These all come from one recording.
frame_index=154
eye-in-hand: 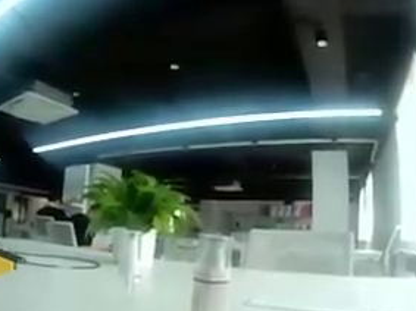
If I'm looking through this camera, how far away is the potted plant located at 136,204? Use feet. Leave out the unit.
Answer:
3.0
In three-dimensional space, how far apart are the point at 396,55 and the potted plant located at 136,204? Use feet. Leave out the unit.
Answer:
10.8
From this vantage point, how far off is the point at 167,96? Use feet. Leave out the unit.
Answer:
12.7
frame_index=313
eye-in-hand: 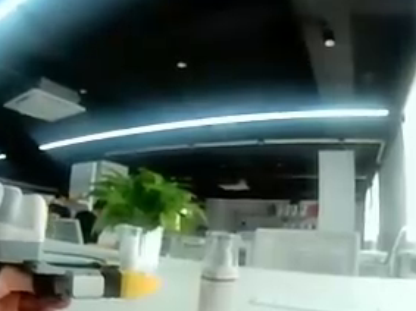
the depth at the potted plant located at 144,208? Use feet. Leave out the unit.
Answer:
3.0
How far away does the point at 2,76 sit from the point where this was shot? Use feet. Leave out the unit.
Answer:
10.5
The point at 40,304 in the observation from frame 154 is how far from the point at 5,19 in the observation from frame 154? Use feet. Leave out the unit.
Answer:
10.0
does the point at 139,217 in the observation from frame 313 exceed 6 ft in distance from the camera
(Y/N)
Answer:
N
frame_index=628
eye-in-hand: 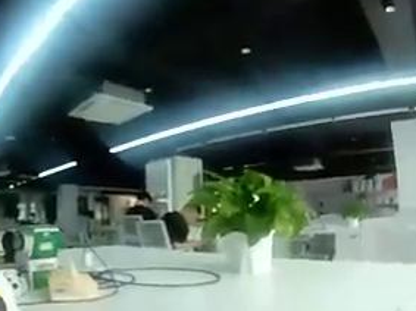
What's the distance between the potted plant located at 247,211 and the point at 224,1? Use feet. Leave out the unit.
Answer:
7.4
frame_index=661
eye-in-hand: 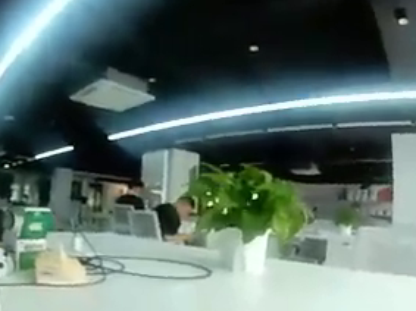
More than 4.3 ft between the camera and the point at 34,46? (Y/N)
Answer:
Y
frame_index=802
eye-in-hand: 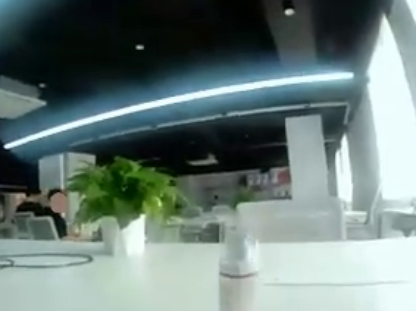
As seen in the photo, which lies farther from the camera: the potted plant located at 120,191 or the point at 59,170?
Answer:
point at 59,170
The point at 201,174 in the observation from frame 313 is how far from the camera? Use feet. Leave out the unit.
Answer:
18.7
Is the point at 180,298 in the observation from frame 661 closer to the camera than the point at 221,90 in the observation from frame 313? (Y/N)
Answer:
Y
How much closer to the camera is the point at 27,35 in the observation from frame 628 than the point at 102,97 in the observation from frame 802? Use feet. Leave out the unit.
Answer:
5.1
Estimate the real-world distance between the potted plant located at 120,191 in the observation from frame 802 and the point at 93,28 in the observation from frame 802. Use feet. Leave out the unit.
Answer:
8.1
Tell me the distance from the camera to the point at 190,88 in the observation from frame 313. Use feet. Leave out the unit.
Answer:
12.3
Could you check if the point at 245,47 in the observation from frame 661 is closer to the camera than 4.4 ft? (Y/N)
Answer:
N
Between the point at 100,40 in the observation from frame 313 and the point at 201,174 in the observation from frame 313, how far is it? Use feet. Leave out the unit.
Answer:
11.0
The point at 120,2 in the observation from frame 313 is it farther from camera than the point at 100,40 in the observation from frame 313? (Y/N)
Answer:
N
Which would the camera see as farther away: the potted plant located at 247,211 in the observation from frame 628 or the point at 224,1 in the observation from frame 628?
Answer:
point at 224,1 in the observation from frame 628
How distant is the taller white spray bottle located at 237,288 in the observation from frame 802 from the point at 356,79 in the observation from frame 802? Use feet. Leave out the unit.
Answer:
15.3
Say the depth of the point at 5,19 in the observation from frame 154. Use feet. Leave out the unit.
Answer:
7.7
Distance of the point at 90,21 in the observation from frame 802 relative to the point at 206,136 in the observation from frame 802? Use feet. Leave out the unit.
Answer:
10.8
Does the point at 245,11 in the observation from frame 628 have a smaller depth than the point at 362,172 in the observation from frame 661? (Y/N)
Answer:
Y
